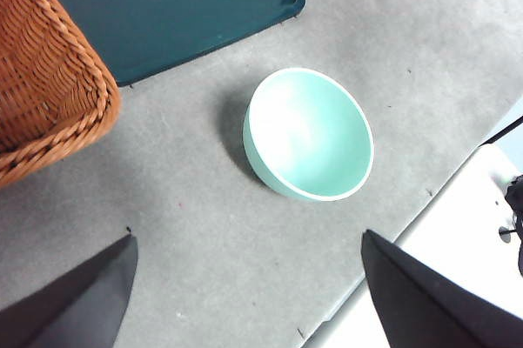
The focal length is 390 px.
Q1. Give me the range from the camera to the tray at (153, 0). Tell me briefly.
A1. Maybe 37.7 centimeters.

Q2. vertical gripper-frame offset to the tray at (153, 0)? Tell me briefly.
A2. Target offset 7.1 centimeters up.

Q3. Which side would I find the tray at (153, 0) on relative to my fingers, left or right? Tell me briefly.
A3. Left!

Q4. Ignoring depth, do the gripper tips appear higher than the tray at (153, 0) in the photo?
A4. No.

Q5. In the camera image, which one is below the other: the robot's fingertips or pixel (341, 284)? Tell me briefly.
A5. In the camera image, pixel (341, 284) is below the robot's fingertips.

